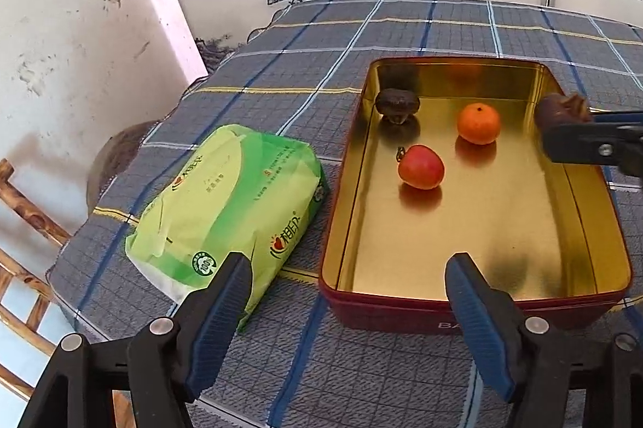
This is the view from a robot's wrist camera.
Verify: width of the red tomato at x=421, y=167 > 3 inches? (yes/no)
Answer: No
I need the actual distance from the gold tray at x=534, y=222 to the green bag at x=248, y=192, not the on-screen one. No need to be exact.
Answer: Roughly 8 inches in a straight line.
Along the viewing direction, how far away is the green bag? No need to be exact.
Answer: It's 8 inches away.
